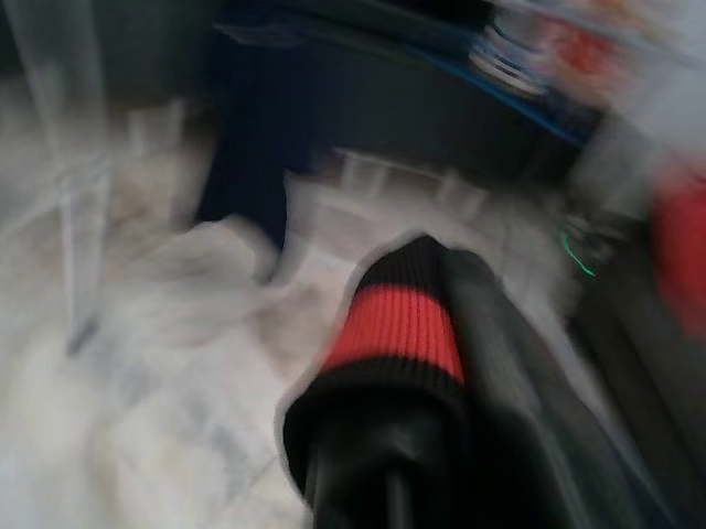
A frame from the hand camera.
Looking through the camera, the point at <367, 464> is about 8 centimeters away.
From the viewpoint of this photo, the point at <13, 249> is 102 centimeters away.
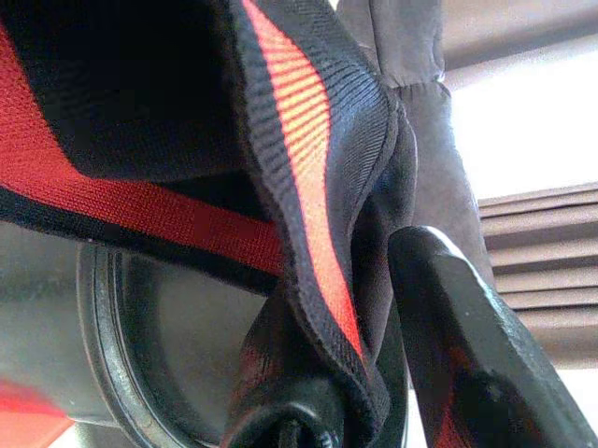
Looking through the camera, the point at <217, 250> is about 10 centimeters away.
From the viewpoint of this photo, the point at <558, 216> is 114 centimeters away.
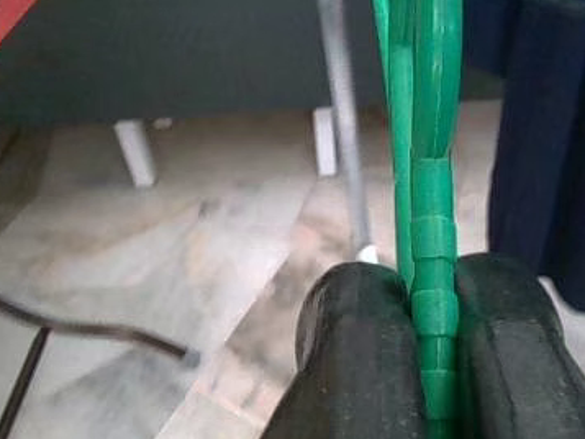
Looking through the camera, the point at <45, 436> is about 96 centimeters away.
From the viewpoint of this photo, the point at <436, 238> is 8 centimeters away.
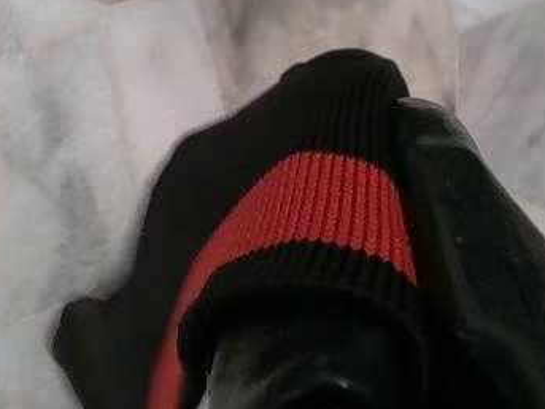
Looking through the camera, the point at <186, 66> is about 74 centimeters away.
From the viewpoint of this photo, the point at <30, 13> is 70 centimeters away.
